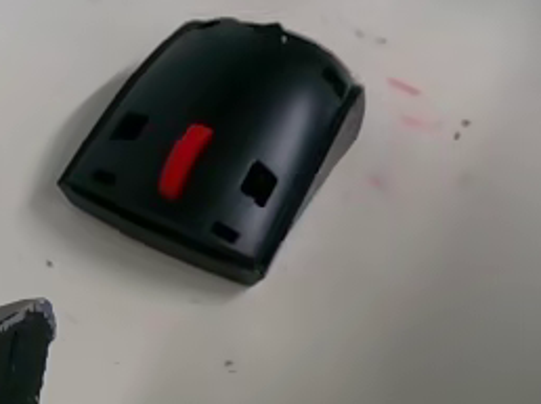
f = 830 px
How wide is the mouse seen at (219, 141) from the gripper's point of view? -> Approx. 5.8 centimeters.
Could you estimate how far the mouse seen at (219, 141) is from the camera? -> Approx. 20.2 centimeters.
